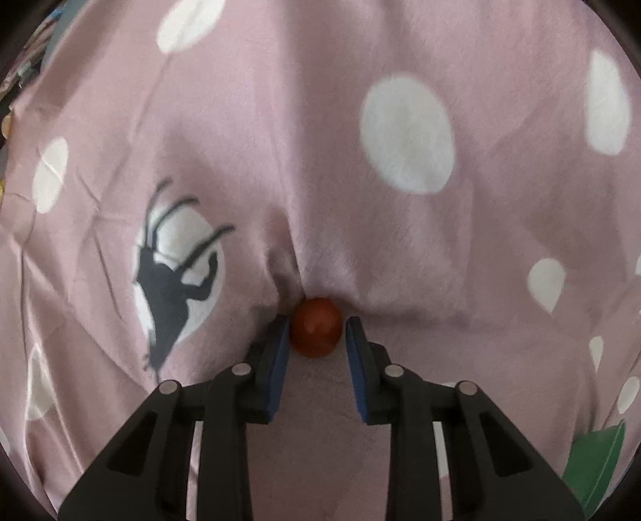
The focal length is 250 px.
Range to point column 368, row 376?

Around 0.08m

Judging from the image, how far is point column 300, row 461 from point column 365, row 197?

Around 0.13m

What distance is point column 344, row 286 from the camera at?

Around 0.11m

At what distance from the camera does point column 300, row 461 appear?

Around 0.09m

I'd like to know the distance between point column 518, row 248 and point column 344, row 286.

Around 0.14m

how far away is point column 368, row 376 from point column 362, row 107

Around 0.11m

